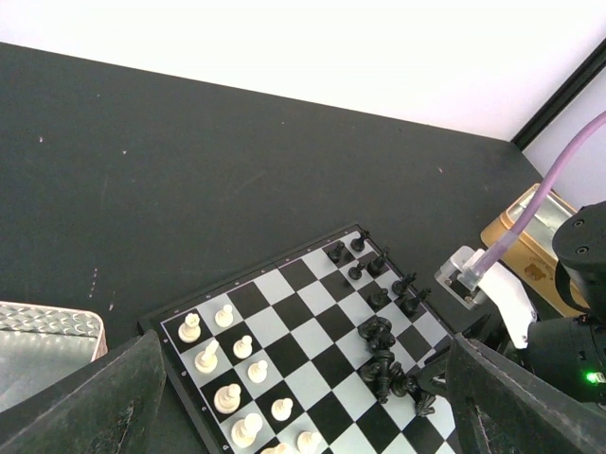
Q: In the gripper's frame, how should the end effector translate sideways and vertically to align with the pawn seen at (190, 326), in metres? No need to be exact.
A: 0.09 metres to the left; 0.13 metres down.
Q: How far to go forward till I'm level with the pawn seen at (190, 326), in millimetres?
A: 160 millimetres.
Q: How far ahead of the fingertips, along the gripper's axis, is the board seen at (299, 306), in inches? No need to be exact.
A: 9 inches.
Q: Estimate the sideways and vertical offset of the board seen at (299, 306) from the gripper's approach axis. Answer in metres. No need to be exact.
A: 0.01 metres to the left; 0.16 metres down.
